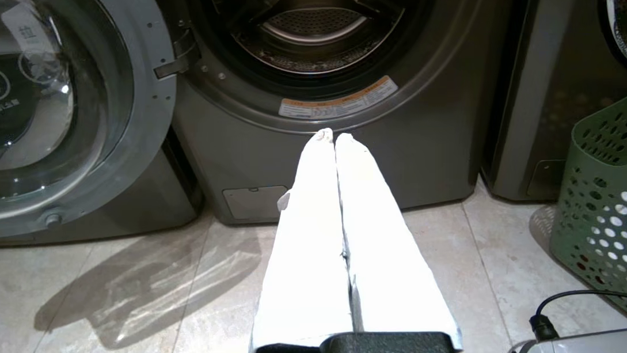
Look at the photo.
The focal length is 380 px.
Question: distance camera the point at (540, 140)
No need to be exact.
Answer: 31 inches.

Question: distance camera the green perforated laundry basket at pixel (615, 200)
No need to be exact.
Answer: 23 inches.

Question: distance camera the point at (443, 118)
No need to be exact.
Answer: 30 inches.

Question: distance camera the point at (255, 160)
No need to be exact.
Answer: 33 inches.

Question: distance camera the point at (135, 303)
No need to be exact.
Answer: 34 inches.

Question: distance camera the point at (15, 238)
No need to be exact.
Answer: 41 inches.

